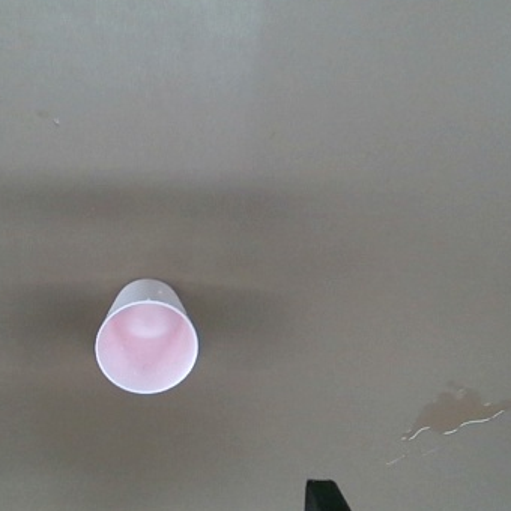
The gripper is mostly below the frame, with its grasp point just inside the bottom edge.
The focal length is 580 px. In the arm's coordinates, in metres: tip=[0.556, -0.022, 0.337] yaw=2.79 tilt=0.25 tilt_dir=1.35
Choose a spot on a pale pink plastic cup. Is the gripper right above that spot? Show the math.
Pale pink plastic cup: at (146, 344)
Going straight down, the gripper lands at: (145, 212)
Offset right in the image: about -0.002 m
Offset up in the image: about -0.110 m
Image right, in the arm's axes = (cos(yaw), sin(yaw)) = (cos(2.79), sin(2.79)) = (-0.939, 0.344)
Image up, in the arm's axes = (-sin(yaw), cos(yaw)) = (-0.344, -0.939)
Move = offset right * image right + offset up * image up = -0.002 * (-0.939, 0.344) + (-0.110) * (-0.344, -0.939) = (0.040, 0.103) m
New position = tip + move = (0.556, -0.022) + (0.040, 0.103) = (0.596, 0.081) m
Length of the move = sqrt(0.040^2 + 0.103^2) = 0.110 m
Lined up (within 0.02 m)? 0.110 >= 0.02, so no
